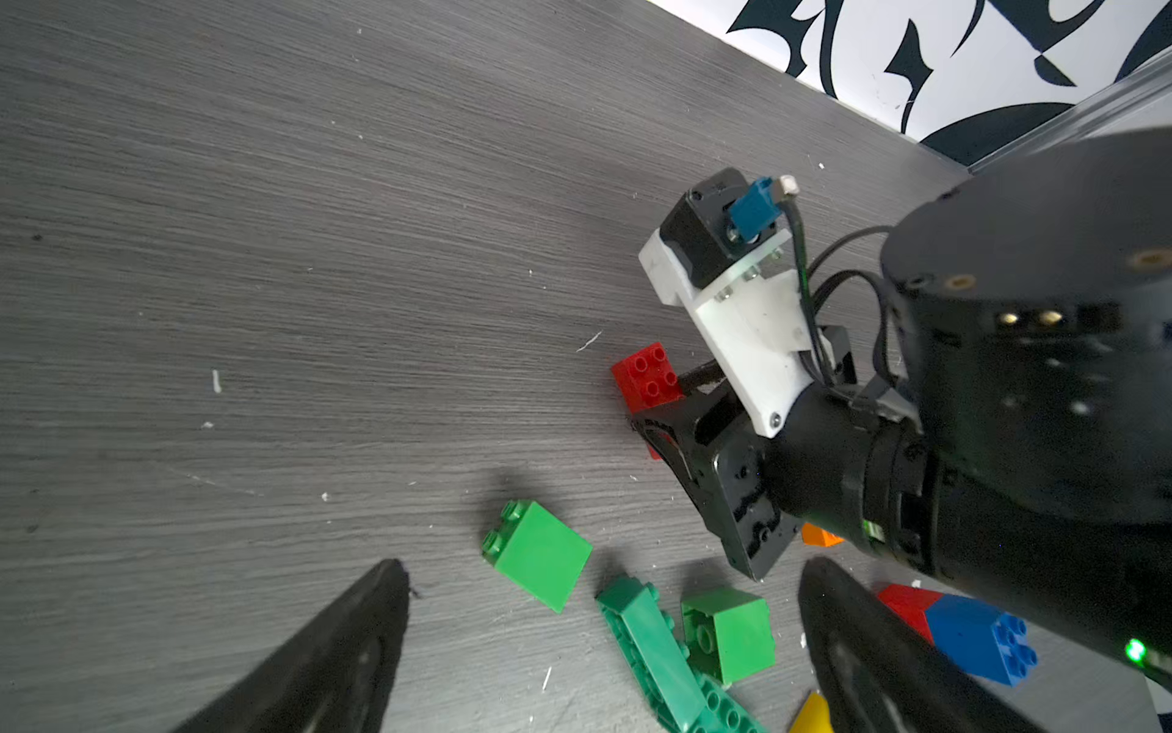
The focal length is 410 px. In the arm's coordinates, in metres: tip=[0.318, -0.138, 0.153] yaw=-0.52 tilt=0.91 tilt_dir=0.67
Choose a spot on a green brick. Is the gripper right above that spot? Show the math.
Green brick: at (538, 554)
Going straight down, the gripper lands at: (491, 551)
Gap right in the image ≈ 0.019 m
Gap up in the image ≈ -0.002 m
Image right, in the arm's axes = (cos(yaw), sin(yaw)) = (cos(-0.52), sin(-0.52)) = (0.868, -0.497)
Image up, in the arm's axes = (-sin(yaw), cos(yaw)) = (0.497, 0.868)
Move = gap right × image right + gap up × image up = 0.019 × (0.868, -0.497) + (-0.002) × (0.497, 0.868) = (0.015, -0.011) m
New position = tip + move = (0.318, -0.138) + (0.015, -0.011) = (0.333, -0.149) m
Length of the move = √(0.015² + (-0.011)²) = 0.019 m
Lined up (within 0.02 m)? 0.019 < 0.02, so yes
